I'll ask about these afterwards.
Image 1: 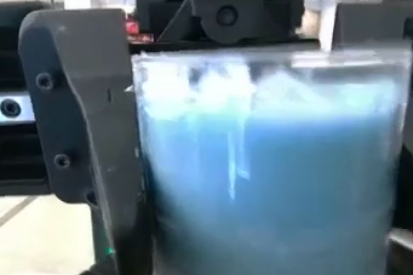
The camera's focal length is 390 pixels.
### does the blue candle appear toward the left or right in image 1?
right

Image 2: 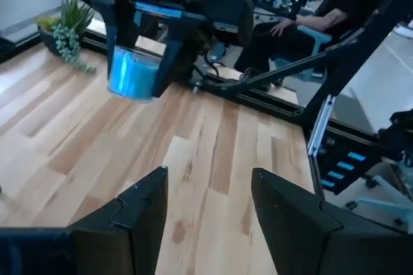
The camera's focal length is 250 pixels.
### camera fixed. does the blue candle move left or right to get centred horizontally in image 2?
right

